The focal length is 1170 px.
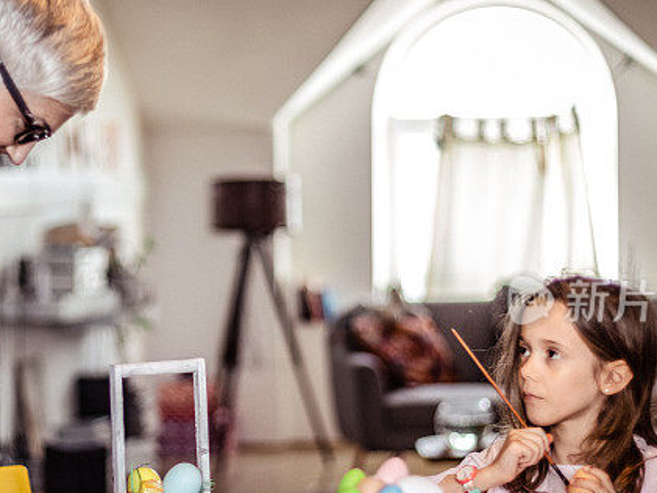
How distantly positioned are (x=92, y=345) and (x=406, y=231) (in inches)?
89.3

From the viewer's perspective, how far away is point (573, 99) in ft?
24.3

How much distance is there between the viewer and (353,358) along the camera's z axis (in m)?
5.72

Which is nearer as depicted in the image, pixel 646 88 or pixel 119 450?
pixel 119 450

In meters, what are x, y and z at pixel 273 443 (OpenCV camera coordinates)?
(-0.35, 1.26, 7.42)

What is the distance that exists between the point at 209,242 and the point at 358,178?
105 cm

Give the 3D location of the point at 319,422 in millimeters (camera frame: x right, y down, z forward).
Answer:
(-57, 1071, 7108)

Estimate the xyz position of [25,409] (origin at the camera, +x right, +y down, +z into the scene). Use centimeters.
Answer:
(-149, 80, 563)

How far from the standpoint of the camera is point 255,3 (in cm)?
668

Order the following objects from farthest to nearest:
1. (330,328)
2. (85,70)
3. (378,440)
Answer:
(330,328)
(378,440)
(85,70)

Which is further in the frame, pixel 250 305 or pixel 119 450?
pixel 250 305

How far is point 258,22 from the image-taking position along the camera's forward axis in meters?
6.80

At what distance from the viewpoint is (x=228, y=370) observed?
6.57 m

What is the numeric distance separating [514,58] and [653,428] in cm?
568

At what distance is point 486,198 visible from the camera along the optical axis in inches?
295

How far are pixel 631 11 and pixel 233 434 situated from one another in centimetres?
318

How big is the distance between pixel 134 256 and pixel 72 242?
1511 millimetres

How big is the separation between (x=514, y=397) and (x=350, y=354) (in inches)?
142

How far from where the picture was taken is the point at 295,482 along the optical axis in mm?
6020

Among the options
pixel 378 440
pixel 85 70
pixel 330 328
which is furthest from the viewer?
pixel 330 328

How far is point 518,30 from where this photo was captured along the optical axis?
7454 millimetres

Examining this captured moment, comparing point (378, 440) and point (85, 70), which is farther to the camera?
point (378, 440)

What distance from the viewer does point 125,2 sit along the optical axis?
6770 mm
